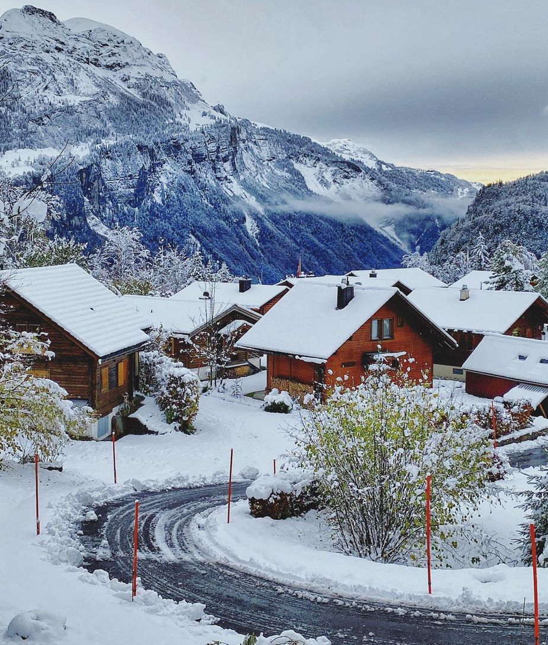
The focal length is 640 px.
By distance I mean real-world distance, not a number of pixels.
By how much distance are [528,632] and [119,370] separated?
78.8 ft

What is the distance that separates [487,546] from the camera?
16.1 metres

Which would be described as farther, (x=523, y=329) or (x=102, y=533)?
(x=523, y=329)

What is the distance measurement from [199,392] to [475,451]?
1778 cm

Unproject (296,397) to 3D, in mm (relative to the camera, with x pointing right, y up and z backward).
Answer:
(1320, -4346, -37141)

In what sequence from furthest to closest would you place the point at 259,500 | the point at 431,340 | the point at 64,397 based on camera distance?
1. the point at 431,340
2. the point at 64,397
3. the point at 259,500

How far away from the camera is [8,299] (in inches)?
1137

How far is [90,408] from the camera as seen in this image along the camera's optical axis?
24733 millimetres

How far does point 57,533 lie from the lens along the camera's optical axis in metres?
15.6

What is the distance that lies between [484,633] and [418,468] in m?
3.92

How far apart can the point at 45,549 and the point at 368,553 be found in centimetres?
736

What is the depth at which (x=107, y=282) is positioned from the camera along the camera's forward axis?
57448 millimetres

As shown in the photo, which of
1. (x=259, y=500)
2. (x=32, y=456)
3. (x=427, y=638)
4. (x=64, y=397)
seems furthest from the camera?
(x=64, y=397)

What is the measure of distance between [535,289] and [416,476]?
62.2 m

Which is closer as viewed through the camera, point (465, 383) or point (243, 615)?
point (243, 615)

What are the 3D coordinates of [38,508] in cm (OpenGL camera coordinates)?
(-593, -468, -1627)

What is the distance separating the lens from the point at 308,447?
15.6 m

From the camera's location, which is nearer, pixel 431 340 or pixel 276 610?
pixel 276 610

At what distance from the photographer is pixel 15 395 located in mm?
17027

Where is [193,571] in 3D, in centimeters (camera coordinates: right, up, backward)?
(-174, -537, -1389)

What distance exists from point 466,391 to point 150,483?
26.9 m

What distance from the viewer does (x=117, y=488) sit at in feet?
68.4

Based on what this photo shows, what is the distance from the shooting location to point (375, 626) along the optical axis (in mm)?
10970
